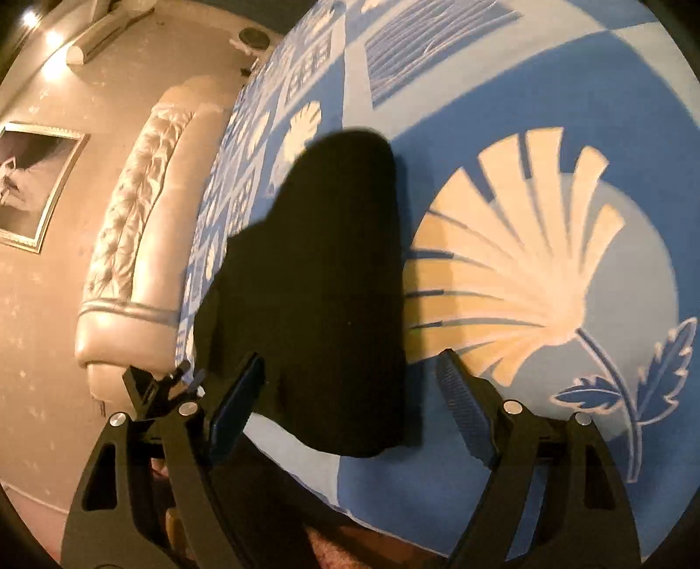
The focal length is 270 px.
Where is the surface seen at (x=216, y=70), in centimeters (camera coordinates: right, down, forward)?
(-101.5, -160.5, 136.9)

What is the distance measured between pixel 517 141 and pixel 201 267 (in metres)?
0.889

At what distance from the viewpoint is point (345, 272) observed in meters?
0.125

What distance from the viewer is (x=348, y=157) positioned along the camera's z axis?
0.136 metres

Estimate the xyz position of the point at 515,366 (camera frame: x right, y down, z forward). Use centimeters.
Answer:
(6.4, 3.2, 8.6)

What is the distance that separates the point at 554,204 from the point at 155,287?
1.283m

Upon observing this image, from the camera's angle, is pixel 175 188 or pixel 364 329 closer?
pixel 364 329

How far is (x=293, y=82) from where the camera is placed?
442 mm

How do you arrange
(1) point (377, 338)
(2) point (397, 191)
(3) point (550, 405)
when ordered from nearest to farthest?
1. (3) point (550, 405)
2. (1) point (377, 338)
3. (2) point (397, 191)

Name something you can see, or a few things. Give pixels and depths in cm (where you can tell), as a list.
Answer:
- padded headboard (131, 245): 94.9 cm
- pants (323, 284)

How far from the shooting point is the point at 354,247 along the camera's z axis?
0.127 m

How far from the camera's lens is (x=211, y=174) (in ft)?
3.877

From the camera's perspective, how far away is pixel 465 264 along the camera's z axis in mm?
113

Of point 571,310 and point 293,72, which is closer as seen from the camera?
point 571,310

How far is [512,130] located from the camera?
0.321 feet

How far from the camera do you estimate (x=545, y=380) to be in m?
0.075

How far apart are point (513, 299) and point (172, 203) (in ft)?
4.639

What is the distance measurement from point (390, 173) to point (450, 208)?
0.132 feet
